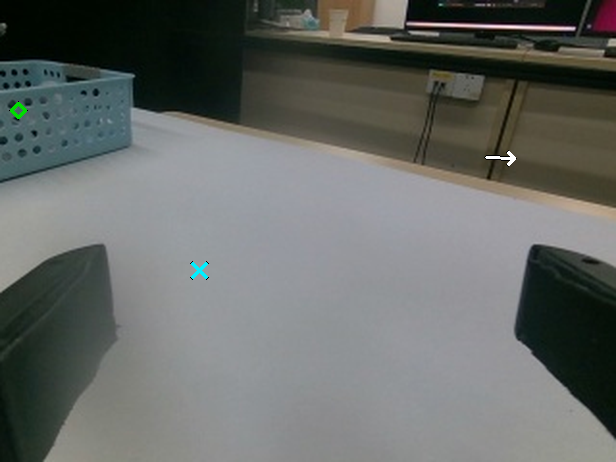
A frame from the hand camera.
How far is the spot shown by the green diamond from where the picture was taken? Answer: 0.365 m.
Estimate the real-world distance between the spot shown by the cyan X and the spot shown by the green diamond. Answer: 0.256 m.
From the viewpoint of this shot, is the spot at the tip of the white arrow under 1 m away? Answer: No.
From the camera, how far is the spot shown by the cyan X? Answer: 0.273 m.
